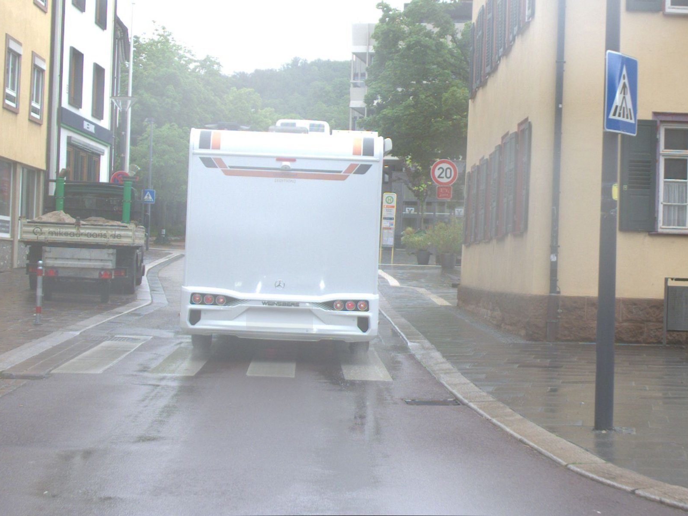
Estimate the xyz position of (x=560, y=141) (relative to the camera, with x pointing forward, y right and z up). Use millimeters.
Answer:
(20329, 2987, 1602)

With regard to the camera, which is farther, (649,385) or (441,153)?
(441,153)

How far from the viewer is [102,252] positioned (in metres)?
26.4

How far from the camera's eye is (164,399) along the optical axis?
1301 centimetres

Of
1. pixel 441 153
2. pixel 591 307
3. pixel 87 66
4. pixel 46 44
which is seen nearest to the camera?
pixel 591 307

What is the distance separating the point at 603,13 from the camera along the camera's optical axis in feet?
66.8

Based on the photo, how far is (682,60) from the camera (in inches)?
800

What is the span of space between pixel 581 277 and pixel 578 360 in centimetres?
114

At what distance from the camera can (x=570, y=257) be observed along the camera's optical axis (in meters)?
20.2

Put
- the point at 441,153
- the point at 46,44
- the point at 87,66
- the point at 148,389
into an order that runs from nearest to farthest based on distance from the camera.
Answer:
1. the point at 148,389
2. the point at 441,153
3. the point at 46,44
4. the point at 87,66

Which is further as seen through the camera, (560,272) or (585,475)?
(560,272)

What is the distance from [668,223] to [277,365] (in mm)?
6754

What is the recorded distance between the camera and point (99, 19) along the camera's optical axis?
48.2 meters

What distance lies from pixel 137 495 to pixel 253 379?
21.9 ft

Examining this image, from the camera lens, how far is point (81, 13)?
45540 millimetres

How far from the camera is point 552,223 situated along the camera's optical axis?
66.6ft

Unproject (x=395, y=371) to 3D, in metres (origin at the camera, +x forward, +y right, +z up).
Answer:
(16.15, 0.57, -1.24)

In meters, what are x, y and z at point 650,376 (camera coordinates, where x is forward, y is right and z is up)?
(20.28, 4.22, -1.63)

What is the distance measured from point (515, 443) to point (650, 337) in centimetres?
993

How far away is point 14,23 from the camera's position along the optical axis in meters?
38.2

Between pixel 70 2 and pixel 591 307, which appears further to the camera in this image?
pixel 70 2

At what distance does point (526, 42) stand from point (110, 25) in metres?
28.5

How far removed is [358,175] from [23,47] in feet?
81.4
